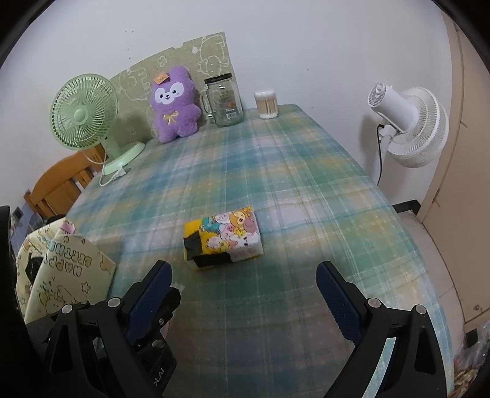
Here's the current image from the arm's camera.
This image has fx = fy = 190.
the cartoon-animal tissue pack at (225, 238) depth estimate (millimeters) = 173
